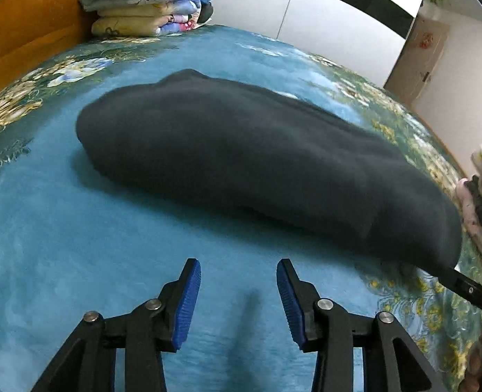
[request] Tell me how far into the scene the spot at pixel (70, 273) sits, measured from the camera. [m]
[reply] 0.11 m
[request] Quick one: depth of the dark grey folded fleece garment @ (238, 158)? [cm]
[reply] 14 cm
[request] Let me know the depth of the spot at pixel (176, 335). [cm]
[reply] 6 cm
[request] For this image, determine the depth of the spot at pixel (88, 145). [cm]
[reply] 14 cm
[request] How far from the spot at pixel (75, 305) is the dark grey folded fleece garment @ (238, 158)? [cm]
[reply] 15 cm
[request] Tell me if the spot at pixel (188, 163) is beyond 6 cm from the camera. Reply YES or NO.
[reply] YES
